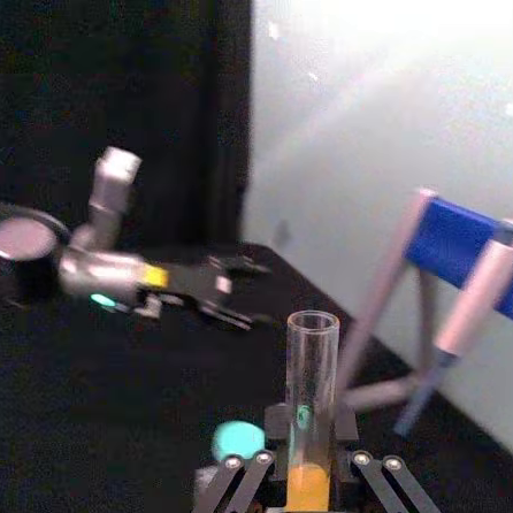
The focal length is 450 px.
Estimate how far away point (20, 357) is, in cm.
54.8
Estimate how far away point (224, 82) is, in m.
1.019
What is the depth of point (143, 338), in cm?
62.6
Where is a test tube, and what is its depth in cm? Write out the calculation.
Location: (312, 342)
Opposite edges: (287, 410), (333, 412)
Size in pixels = √((333 - 287)² + (412 - 410)²) = 46 px
Real size ≈ 1.4 cm
Depth = focal length × real size / size in pixels = 450 × 1.4 / 46 = 13.7 cm
